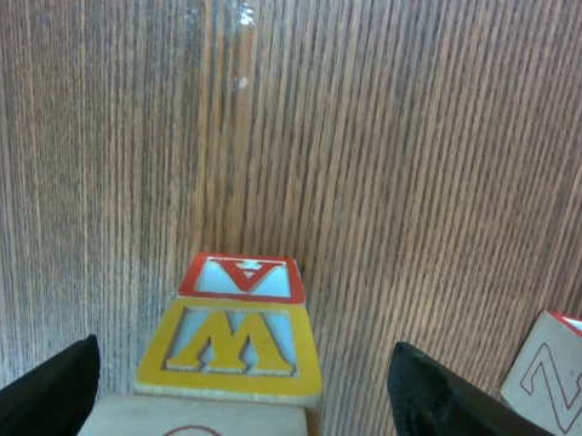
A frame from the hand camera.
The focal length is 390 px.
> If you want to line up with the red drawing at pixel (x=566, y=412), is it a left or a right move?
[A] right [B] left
[A] right
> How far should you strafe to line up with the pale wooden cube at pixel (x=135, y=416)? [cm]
Left 1.4 centimetres.
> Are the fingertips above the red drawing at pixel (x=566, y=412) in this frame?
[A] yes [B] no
[A] yes
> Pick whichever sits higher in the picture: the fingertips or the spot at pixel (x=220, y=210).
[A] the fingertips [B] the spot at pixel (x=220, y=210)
[B] the spot at pixel (x=220, y=210)
